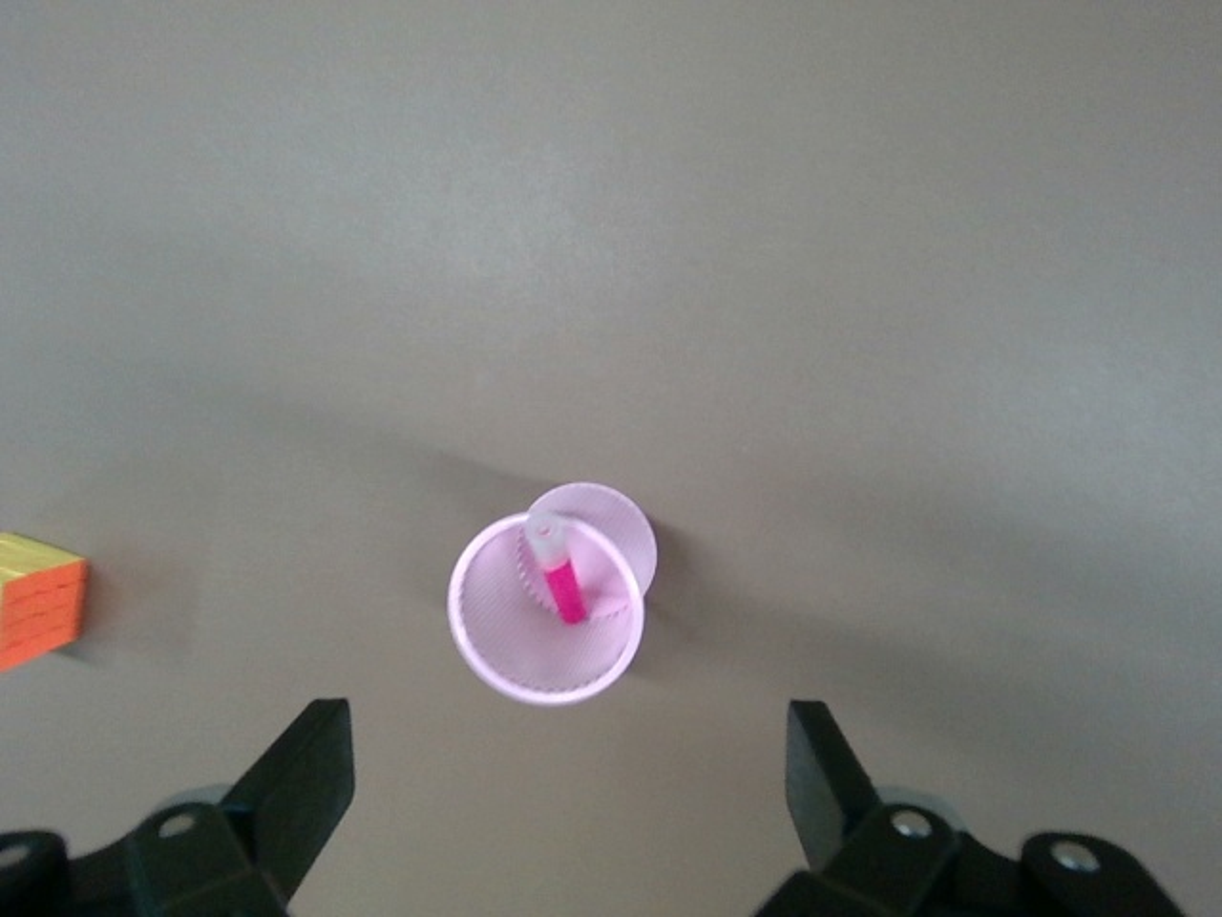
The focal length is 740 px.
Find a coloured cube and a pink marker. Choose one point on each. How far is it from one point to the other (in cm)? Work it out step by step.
Coloured cube: at (41, 574), depth ≈ 44.6 cm
Pink marker: at (545, 526), depth ≈ 31.3 cm
Difference in the image plane ≈ 32.2 cm
Depth difference = 44.6 - 31.3 = 13.3 cm
Distance = sqrt(difference in the image plane^2 + depth difference^2) = sqrt(32.2^2 + 13.3^2) = 34.8 cm
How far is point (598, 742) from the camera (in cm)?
44.0
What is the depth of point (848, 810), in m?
0.114
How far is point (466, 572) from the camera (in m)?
0.339
